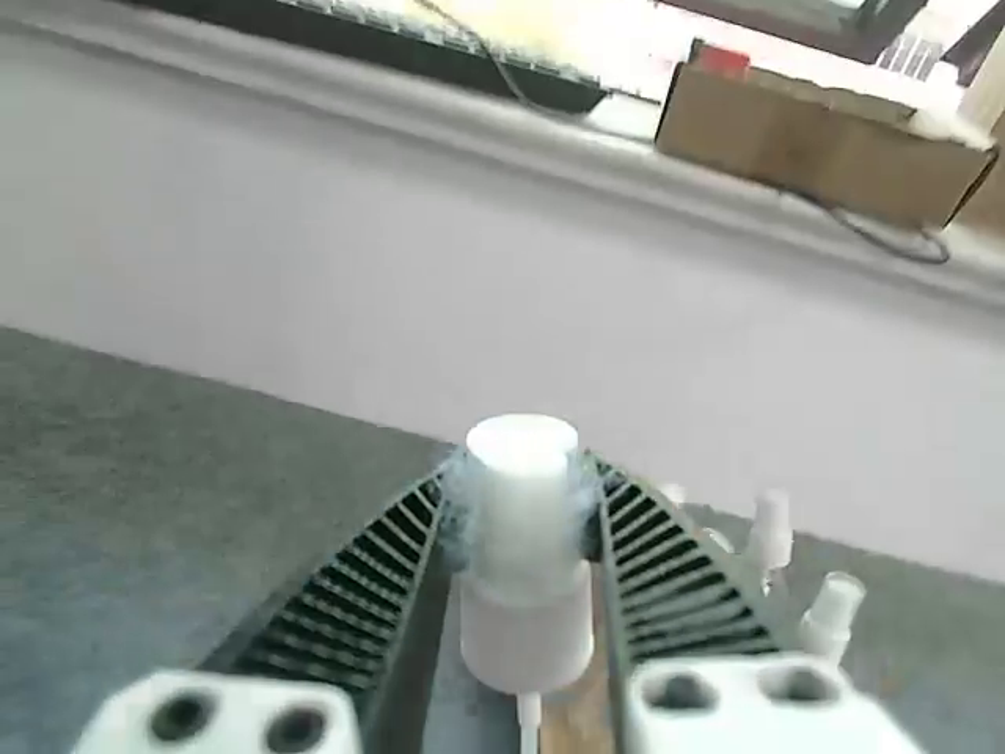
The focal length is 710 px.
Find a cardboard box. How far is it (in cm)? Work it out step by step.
Location: (859, 153)
Opposite edges: (668, 98), (976, 186)
Span in the image = √((976 − 668)² + (186 − 98)²) = 320 px
Real span ≈ 17.3 cm
Distance = focal length × real span / span in the image = 710 × 17.3 / 320 = 38.4 cm
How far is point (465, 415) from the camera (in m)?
0.559
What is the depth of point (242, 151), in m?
0.466
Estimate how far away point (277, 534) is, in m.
0.458
